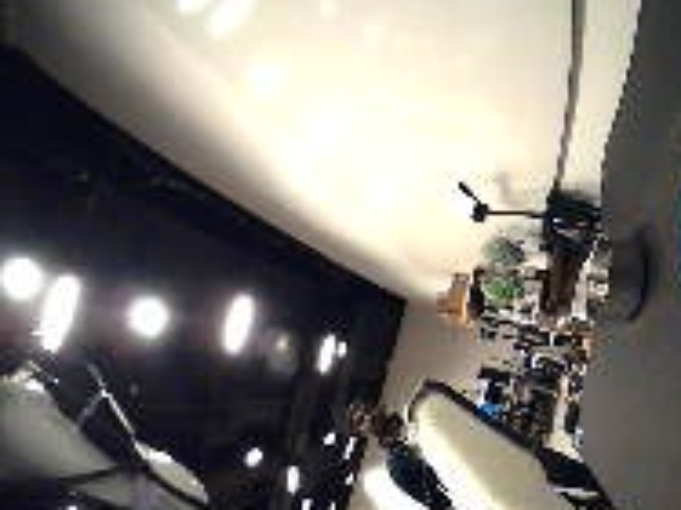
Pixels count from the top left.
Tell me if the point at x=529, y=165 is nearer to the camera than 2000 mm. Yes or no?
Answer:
yes
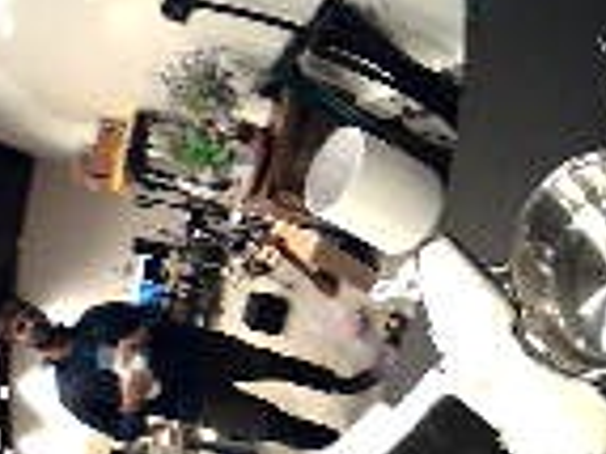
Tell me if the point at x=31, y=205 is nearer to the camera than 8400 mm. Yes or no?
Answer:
yes
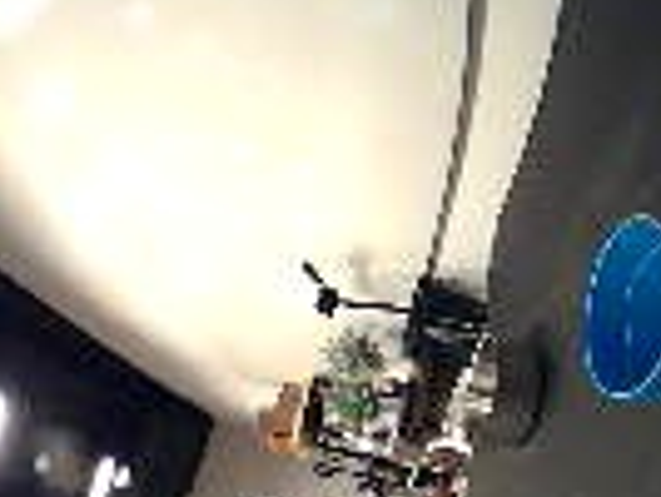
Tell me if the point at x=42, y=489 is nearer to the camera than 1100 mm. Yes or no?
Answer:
no
